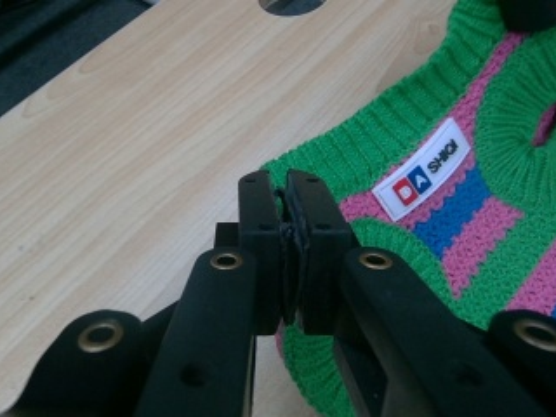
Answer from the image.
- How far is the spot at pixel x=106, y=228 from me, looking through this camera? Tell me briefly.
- It's roughly 188 mm from the lens.
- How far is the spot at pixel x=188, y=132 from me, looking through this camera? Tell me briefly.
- It's roughly 214 mm from the lens.
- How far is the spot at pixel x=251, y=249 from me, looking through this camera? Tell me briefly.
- It's roughly 80 mm from the lens.
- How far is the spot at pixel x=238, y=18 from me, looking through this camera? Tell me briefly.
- It's roughly 262 mm from the lens.
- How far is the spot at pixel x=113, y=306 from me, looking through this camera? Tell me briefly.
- It's roughly 167 mm from the lens.
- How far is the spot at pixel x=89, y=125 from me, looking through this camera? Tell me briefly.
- It's roughly 224 mm from the lens.
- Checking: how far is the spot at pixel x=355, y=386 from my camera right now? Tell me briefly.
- 70 mm from the camera.
